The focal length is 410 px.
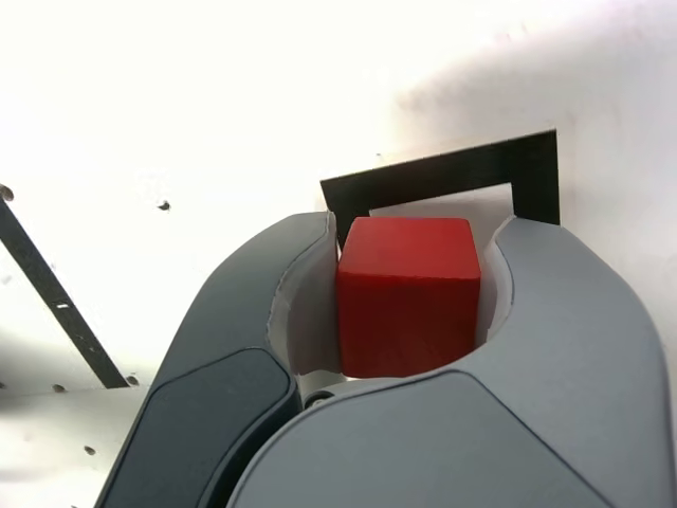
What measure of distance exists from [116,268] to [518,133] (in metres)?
0.212

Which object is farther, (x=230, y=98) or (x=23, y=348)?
(x=23, y=348)

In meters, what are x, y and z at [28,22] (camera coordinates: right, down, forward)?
(-0.129, -0.098, 0.173)

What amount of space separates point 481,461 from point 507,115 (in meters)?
0.143

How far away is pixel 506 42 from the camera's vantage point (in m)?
0.148

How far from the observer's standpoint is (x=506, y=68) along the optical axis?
15.2cm

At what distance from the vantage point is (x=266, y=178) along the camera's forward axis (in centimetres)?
18.8

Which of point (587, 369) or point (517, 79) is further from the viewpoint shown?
point (517, 79)

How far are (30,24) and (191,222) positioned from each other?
0.105m

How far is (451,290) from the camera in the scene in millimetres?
111

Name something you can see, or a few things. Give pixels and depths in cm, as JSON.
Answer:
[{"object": "strip", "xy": [52, 301], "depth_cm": 25.0}, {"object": "red cube", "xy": [407, 294], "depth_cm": 11.3}]

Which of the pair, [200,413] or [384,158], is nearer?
[200,413]

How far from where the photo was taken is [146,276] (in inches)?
8.97

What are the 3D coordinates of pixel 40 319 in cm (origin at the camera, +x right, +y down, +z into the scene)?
(-18.6, 4.1, 25.9)

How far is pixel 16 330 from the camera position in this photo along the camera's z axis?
10.55 inches

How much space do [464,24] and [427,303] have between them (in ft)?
0.343

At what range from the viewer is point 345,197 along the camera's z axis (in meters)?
0.186

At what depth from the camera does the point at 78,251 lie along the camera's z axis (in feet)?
0.745
